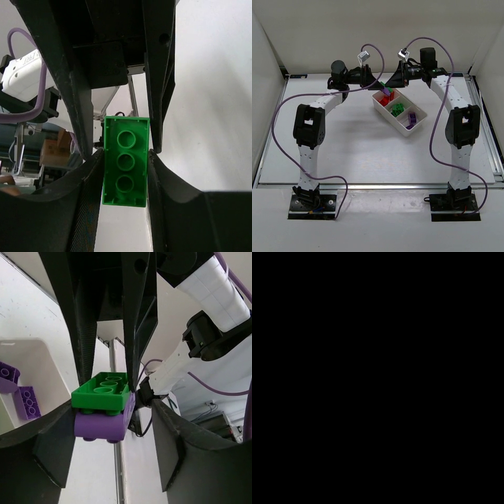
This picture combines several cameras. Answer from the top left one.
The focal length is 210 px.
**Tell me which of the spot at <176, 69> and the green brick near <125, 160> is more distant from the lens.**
the spot at <176, 69>

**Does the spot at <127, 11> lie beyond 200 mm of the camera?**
no

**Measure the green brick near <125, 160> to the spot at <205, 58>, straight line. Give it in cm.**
42.0 cm

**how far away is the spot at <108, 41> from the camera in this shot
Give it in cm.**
16.7 cm

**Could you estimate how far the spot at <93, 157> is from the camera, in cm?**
12.3 cm

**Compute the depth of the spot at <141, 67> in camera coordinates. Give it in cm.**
19.9 cm

